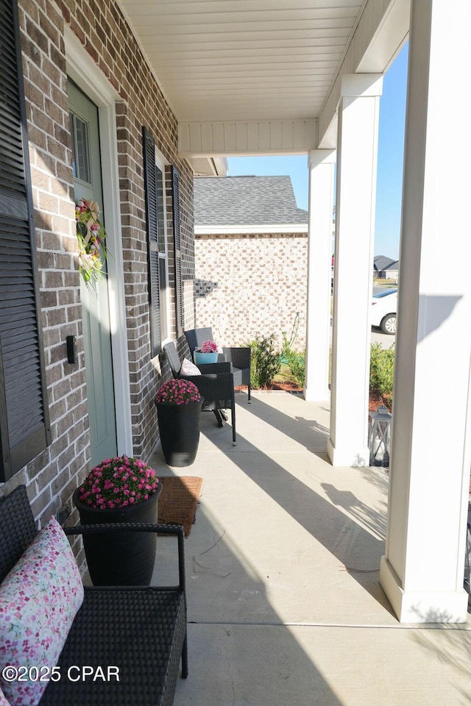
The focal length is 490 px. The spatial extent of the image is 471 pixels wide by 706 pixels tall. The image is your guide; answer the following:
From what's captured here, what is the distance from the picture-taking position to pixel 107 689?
138cm

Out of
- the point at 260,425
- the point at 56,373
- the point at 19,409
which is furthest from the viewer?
the point at 260,425

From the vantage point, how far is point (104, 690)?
1376mm

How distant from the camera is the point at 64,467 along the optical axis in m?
2.29

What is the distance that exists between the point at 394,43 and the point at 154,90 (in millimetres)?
2243

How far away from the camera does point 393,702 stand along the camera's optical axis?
1.82m

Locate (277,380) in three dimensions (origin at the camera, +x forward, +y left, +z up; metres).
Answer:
(7.67, -0.67, -0.44)

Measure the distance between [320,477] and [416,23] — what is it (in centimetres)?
297

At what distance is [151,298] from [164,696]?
3.22m

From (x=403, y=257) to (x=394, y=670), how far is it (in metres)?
1.75

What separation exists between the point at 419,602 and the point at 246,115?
5170 millimetres

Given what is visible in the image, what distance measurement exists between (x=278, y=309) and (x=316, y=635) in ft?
26.2

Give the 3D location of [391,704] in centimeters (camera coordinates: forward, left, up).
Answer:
(181, -58, -131)

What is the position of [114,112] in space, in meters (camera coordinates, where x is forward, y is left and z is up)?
(3.36, 0.84, 1.66)

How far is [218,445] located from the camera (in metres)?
4.61

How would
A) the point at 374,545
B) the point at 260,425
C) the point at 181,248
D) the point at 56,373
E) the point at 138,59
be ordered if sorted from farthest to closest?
the point at 181,248, the point at 260,425, the point at 138,59, the point at 374,545, the point at 56,373

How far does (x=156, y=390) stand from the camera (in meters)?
4.46

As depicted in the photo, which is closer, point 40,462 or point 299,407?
point 40,462

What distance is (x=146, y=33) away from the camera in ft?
11.8

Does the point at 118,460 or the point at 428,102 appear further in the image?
the point at 118,460

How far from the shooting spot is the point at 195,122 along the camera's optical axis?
577 cm

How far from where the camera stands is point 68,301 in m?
2.34

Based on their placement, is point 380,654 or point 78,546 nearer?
point 380,654
